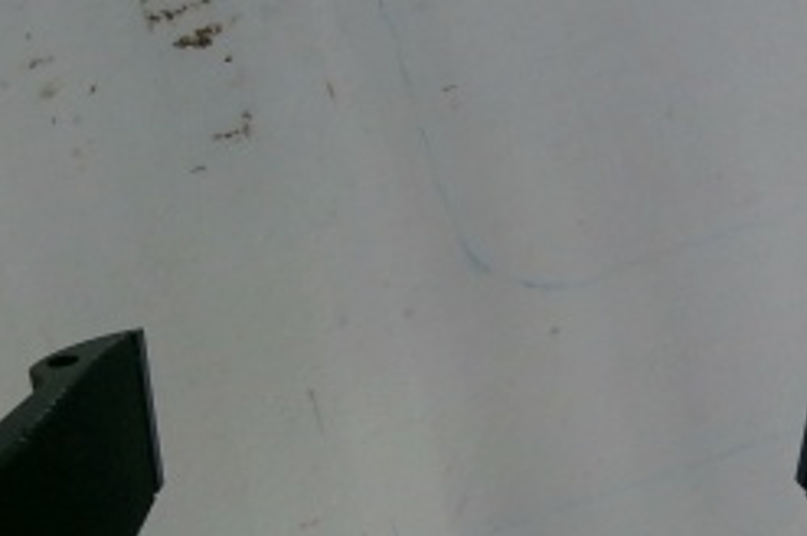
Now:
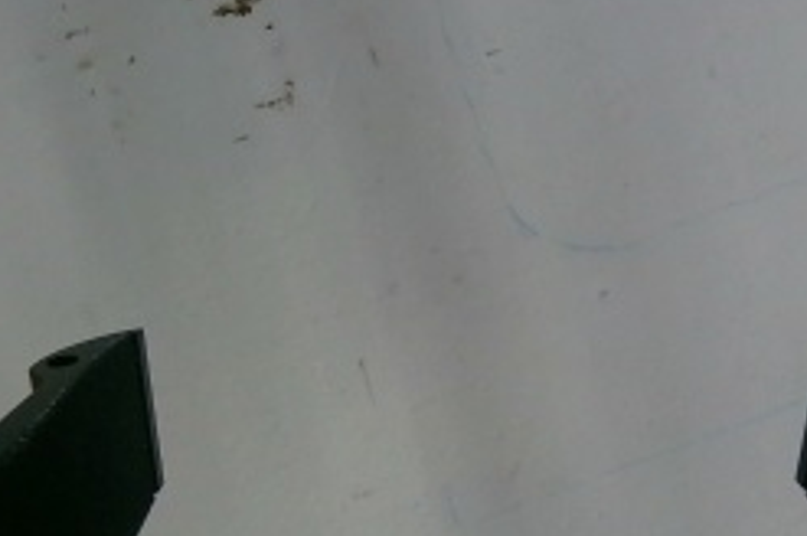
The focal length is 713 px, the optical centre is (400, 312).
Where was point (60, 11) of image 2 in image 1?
[25, 40]
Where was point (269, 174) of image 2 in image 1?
[225, 205]
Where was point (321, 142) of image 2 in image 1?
[277, 174]
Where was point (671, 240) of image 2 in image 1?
[624, 279]
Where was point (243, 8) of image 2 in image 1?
[203, 40]
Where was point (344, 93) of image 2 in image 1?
[301, 126]
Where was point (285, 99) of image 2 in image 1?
[243, 131]
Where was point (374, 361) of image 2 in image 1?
[323, 392]
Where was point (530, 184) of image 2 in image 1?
[484, 220]
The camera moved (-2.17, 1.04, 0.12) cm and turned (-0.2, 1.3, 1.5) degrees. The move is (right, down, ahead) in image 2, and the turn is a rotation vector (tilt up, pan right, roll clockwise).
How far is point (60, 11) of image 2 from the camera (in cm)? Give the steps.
Same point in image 1: (25, 40)
Lens distortion: small
Without the rotation = (25, 40) rotated by (0.2, -1.3, -1.5) degrees = (-4, 44)
Parallax in x = -4 − 60 = -64 px
Pixels from centre = -4 − 400 = -404 px
Depth = (focal length × move right − pixels from centre × move ahead) / parallax = (713 × (-2.17) − (-404) × 0.12) / (-64) = (-1547.21 − (-48.48)) / (-64) = -1498.73 / (-64) = 23.4 cm
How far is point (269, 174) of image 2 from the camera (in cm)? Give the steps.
Same point in image 1: (225, 205)
Lens distortion: small
Without the rotation = (225, 205) rotated by (0.2, -1.3, -1.5) degrees = (205, 207)
Parallax in x = 205 − 269 = -64 px
Pixels from centre = 205 − 400 = -195 px
Depth = (focal length × move right − pixels from centre × move ahead) / parallax = (713 × (-2.17) − (-195) × 0.12) / (-64) = (-1547.21 − (-23.4)) / (-64) = -1523.81 / (-64) = 23.8 cm
